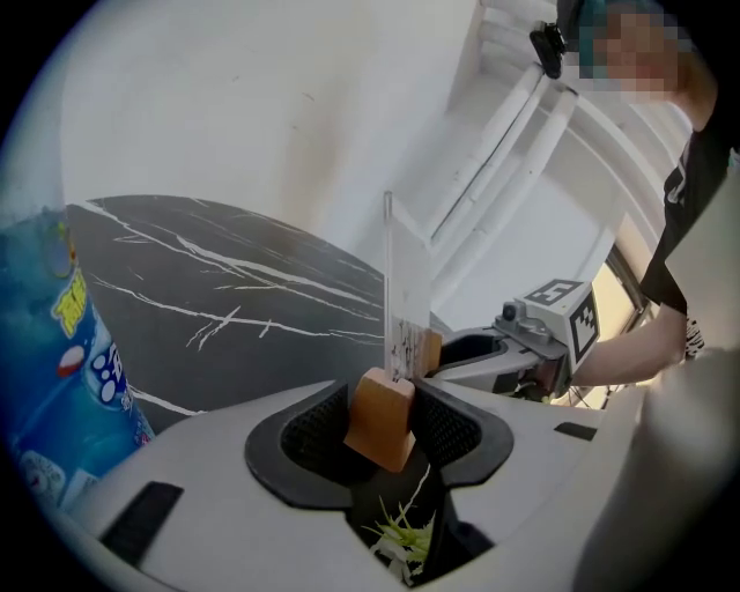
What's the camera depth reading for the spot at pixel (519, 402)? (Unit: metres) Just the number.
0.048
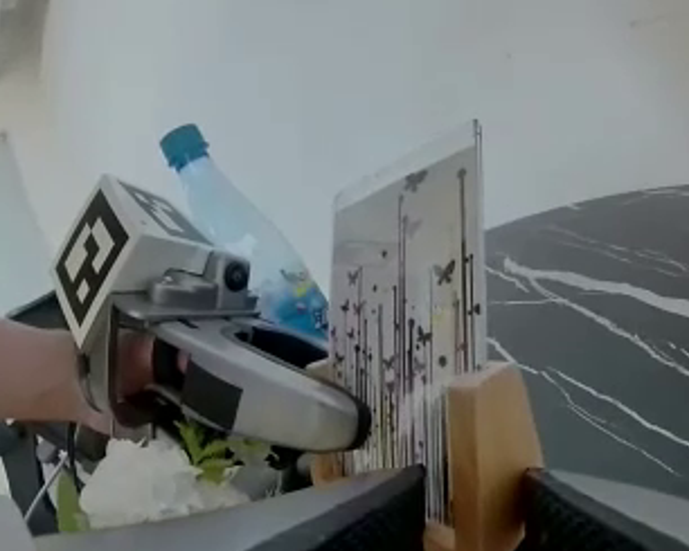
What's the camera depth reading for the spot at pixel (311, 378)? (Unit: metres) Just the number.
0.138
